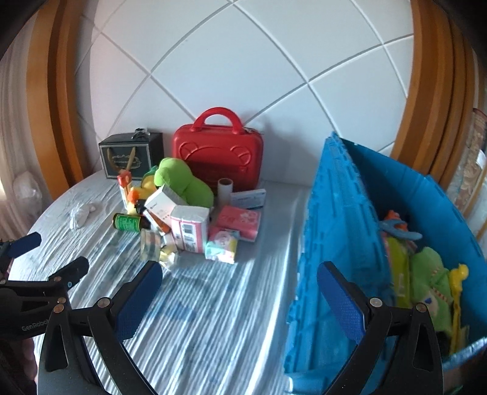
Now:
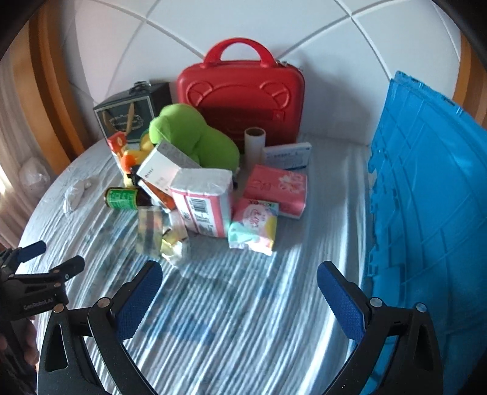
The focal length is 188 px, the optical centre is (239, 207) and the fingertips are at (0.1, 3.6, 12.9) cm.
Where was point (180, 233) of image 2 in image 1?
[172, 248]
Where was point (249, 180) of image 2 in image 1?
[220, 216]
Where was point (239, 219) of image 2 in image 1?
[212, 239]
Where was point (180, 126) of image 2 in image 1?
[175, 175]
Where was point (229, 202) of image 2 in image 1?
[206, 229]
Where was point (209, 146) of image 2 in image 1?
[194, 190]
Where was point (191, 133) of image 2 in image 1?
[182, 181]
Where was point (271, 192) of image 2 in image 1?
[234, 223]
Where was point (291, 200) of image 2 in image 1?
[248, 229]
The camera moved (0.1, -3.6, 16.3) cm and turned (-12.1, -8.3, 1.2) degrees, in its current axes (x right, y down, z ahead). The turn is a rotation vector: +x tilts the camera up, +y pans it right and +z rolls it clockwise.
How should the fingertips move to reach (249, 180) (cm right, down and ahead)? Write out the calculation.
Match in image 1: (220, 216)
Lens distortion: small
With the camera's turn undone = (220, 216) rotated by (12.1, 8.3, -1.2) degrees = (247, 176)
Shift in y = 176 - 180 = -4 px, too small to triangulate
Depth ~ 34.0 cm
Right of the camera = (x - centre x) * depth / focal length = (249 - 239) * 34.0 / 188 = 1.8 cm
Down from the camera = (y - centre y) * depth / focal length = (180 - 207) * 34.0 / 188 = -4.9 cm
From the fingertips = (right, down, depth) - fingertips = (1.8, -4.9, 34.0) - (0.1, 3.6, 12.9) = (1.7, -8.5, 21.1) cm
If I closed now, would that point be between the fingertips? no
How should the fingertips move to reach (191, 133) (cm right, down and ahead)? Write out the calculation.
Match in image 1: (182, 181)
Lens distortion: small
With the camera's turn undone = (182, 181) rotated by (12.1, 8.3, -1.2) degrees = (208, 141)
Shift in x = 208 - 191 = 17 px
Pixels from centre = 208 - 239 = -31 px
Depth = (focal length * move right - pixels from centre * move ahead) / shift = (188 * 0.1 - (-31) * 16.3) / 17 = (18.8 - (-505.3)) / 17 = 524.1 / 17 = 30.8 cm
Right of the camera ~ -8.7 cm
Down from the camera ~ -13.2 cm
From the fingertips = (right, down, depth) - fingertips = (-8.7, -13.2, 30.8) - (0.1, 3.6, 12.9) = (-8.8, -16.8, 17.9) cm
If I closed now, would that point be between the fingertips? no
